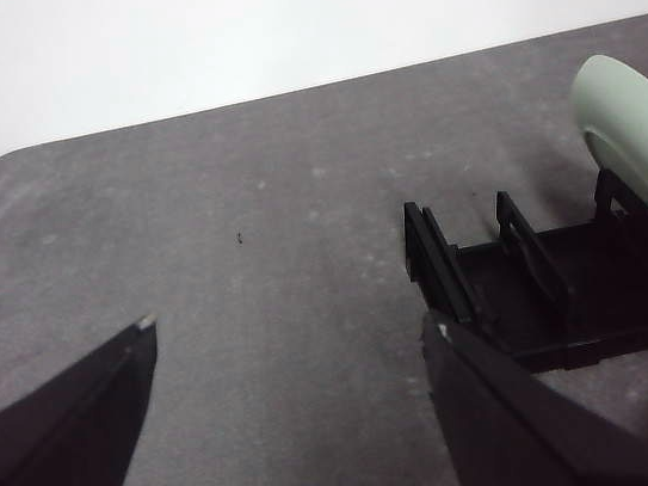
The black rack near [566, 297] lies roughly 28.0 cm from the fingertips.
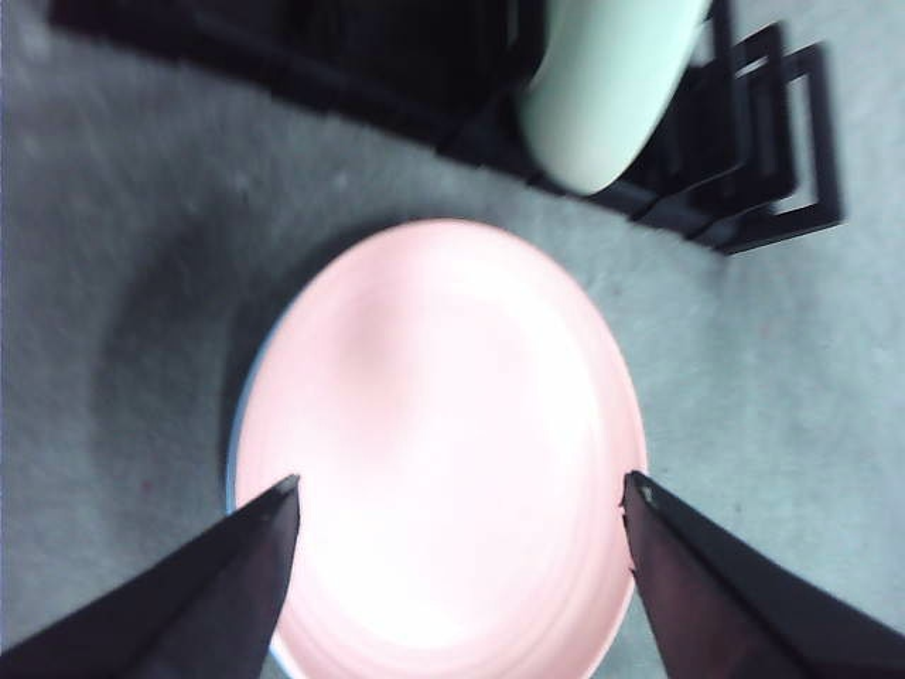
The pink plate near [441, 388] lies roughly 16.1 cm from the fingertips.
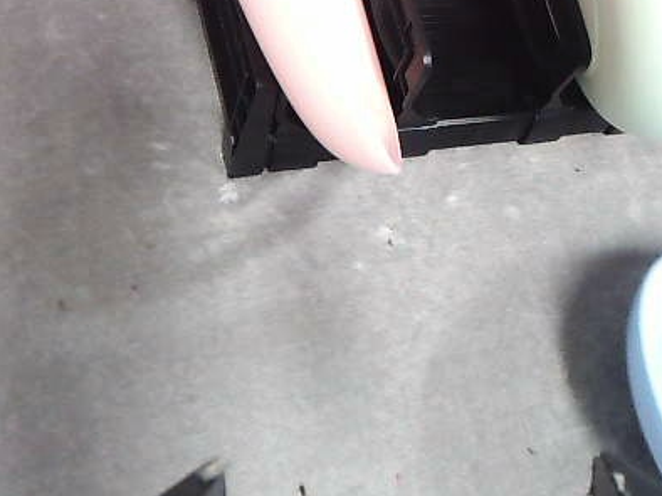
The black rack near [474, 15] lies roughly 34.3 cm from the fingertips.
